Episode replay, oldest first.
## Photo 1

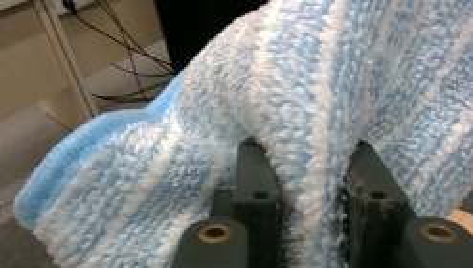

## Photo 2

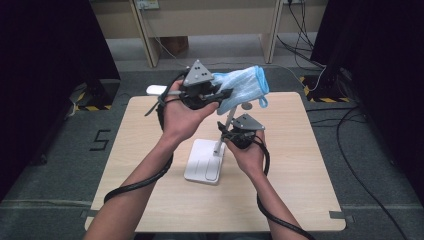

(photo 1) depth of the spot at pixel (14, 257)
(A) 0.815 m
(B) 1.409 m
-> (B)
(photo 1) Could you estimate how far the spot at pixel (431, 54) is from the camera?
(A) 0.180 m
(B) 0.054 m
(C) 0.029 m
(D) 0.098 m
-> (D)
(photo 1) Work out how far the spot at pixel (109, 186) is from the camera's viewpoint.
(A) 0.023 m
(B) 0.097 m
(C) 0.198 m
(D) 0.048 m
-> (B)
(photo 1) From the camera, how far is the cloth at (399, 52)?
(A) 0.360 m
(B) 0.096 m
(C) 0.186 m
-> (B)
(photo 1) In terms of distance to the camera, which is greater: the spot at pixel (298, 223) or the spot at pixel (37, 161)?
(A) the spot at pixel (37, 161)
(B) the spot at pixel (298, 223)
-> (A)
